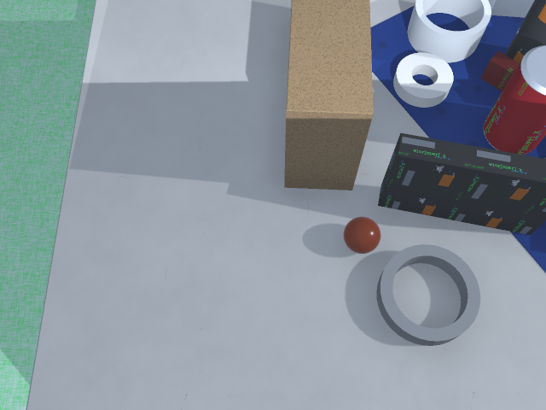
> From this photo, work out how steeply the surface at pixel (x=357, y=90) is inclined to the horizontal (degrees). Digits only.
0
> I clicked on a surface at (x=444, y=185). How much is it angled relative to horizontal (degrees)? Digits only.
90
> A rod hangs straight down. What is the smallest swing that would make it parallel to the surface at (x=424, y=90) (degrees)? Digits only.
90
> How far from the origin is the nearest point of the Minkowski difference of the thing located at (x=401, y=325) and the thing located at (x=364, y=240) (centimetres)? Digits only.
2.0
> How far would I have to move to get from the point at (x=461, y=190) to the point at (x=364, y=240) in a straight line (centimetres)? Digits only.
10.9
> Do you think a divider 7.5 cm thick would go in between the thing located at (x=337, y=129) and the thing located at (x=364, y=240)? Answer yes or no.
No.
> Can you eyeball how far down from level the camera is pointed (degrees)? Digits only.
65
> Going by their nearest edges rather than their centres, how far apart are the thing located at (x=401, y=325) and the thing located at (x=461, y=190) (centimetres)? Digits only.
4.4
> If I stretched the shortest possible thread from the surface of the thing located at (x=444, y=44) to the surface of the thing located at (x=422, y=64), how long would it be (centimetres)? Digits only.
0.7
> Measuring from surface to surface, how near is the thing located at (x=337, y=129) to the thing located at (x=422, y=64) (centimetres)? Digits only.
5.3
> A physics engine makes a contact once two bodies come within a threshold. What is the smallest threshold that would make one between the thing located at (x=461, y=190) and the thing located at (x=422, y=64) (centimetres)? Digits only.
11.9
